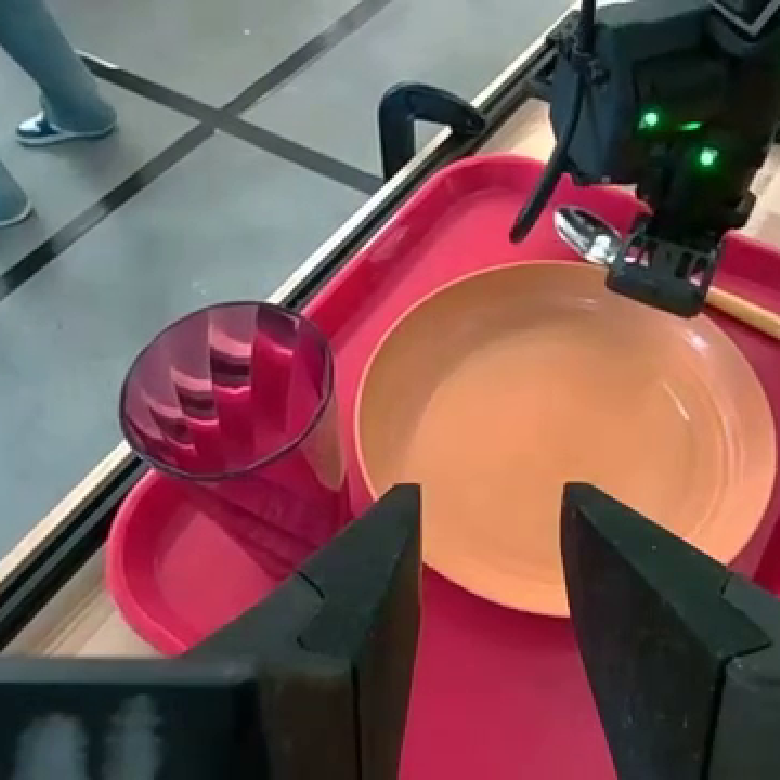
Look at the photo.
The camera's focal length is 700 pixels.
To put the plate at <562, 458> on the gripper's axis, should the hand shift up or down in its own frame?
down
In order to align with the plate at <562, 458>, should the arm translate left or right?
right
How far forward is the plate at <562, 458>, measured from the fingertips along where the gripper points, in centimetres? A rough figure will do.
about 31 centimetres
